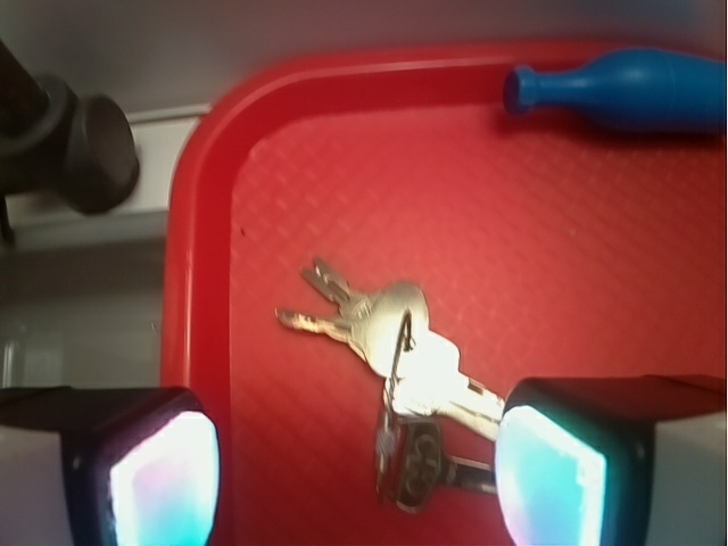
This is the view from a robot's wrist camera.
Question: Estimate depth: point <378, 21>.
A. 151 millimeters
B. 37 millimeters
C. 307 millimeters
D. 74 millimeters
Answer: A

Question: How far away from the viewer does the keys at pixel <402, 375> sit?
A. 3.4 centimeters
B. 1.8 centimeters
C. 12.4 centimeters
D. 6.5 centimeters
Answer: C

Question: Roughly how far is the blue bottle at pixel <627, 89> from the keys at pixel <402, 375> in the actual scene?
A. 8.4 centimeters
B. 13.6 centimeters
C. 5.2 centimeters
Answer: B

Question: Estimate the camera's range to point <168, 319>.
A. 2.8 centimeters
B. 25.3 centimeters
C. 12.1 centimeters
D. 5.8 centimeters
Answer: C

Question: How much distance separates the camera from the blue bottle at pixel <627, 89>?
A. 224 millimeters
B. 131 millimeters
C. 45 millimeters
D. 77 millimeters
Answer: B

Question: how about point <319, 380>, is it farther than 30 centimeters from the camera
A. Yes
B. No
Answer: B

